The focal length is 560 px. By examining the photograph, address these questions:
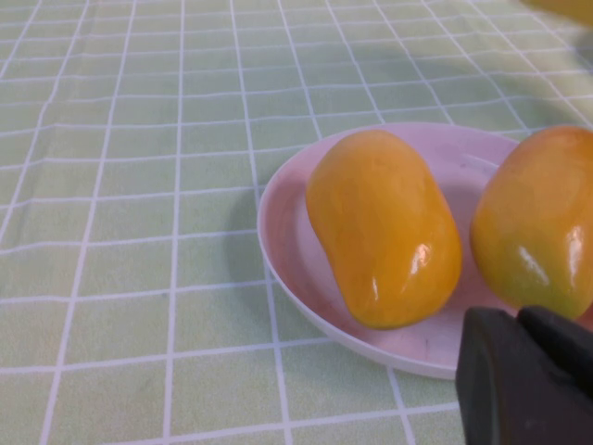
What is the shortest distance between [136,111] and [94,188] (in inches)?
3.70

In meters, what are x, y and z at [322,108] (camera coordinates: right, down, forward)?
(0.022, -0.091, 0.419)

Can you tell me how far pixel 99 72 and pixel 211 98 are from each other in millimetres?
106

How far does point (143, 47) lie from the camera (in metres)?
0.50

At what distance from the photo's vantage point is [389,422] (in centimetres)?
22.9

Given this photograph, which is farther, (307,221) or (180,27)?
(180,27)

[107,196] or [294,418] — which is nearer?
[294,418]

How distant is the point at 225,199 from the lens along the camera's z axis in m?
0.34

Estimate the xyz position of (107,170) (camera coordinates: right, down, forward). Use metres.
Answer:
(-0.119, -0.039, 0.361)

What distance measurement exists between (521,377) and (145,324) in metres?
0.21

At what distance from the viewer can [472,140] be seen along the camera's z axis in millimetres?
353

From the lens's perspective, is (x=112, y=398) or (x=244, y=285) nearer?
(x=112, y=398)

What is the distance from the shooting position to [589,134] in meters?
0.28

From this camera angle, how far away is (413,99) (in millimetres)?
427

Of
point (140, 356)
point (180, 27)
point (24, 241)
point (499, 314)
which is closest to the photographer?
point (499, 314)

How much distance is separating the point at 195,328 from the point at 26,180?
0.551ft

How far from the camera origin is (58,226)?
321 mm

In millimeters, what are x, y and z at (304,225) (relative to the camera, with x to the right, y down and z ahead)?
(6, -2, 315)

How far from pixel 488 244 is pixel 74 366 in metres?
0.19

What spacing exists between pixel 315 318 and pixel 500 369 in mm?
159

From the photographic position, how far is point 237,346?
25.8 cm

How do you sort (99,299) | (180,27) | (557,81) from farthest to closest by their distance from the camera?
1. (180,27)
2. (557,81)
3. (99,299)

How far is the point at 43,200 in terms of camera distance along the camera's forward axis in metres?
0.34
